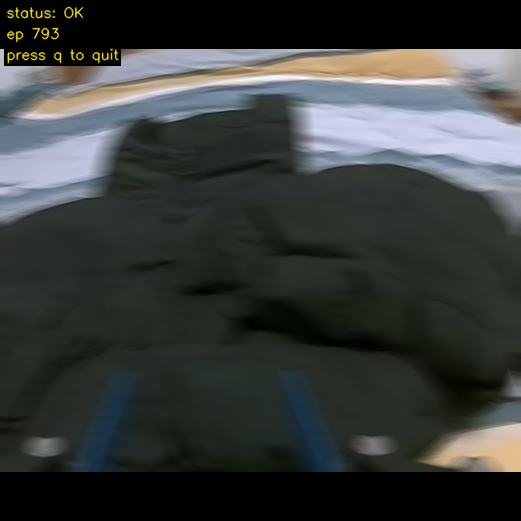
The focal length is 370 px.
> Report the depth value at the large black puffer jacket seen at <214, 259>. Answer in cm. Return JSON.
{"value_cm": 30.6}
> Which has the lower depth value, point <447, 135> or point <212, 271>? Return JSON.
{"value": "point <212, 271>"}
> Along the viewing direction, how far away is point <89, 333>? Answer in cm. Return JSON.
{"value_cm": 26.3}
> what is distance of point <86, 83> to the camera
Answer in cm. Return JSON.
{"value_cm": 134.3}
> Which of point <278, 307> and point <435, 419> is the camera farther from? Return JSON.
{"value": "point <278, 307>"}
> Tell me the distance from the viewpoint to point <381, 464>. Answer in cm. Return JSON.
{"value_cm": 6.8}
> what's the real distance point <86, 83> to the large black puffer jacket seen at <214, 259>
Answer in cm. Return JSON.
{"value_cm": 146.9}
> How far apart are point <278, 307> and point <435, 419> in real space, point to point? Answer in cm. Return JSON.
{"value_cm": 11.6}
